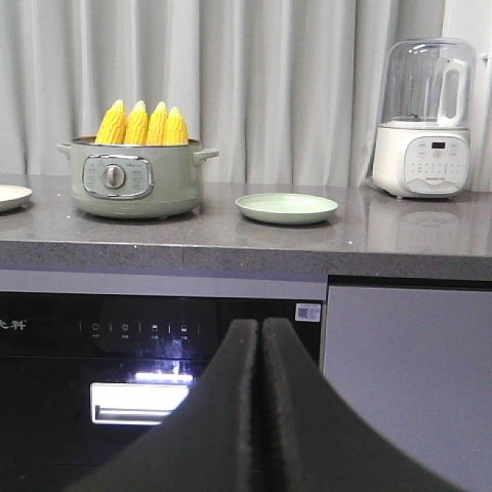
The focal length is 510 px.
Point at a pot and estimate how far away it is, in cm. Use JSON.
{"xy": [126, 181], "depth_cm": 85.2}
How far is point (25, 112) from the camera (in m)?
1.38
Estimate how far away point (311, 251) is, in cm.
77.0
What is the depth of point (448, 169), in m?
1.16
